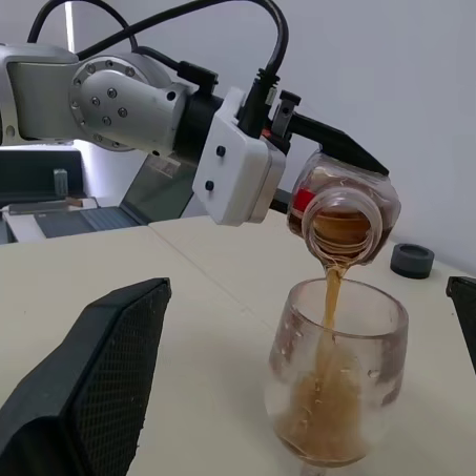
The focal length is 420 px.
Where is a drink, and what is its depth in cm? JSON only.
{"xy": [328, 305], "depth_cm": 24.4}
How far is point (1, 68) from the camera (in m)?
0.228
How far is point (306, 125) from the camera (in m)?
0.244
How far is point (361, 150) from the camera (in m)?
0.248
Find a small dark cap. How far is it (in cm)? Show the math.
Pixel: (412, 261)
Edges: (392, 256), (432, 266)
Size in pixels = √((432 - 392)² + (266 - 256)²) = 41 px
Actual size ≈ 6.0 cm
Depth = focal length × actual size / size in pixels = 420 × 6.0 / 41 = 61.5 cm
